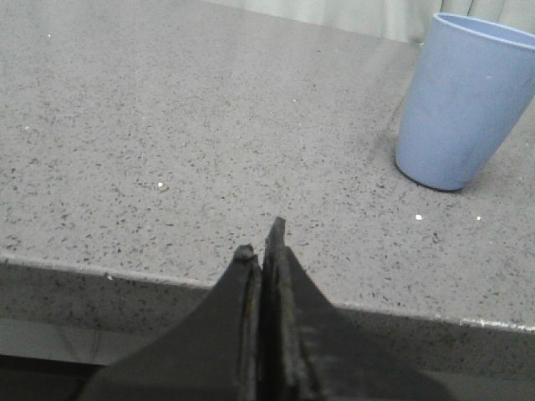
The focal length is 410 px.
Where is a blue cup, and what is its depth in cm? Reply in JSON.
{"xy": [472, 87], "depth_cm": 24.4}
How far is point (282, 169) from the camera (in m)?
0.278
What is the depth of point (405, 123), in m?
0.294
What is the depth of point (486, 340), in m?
0.195
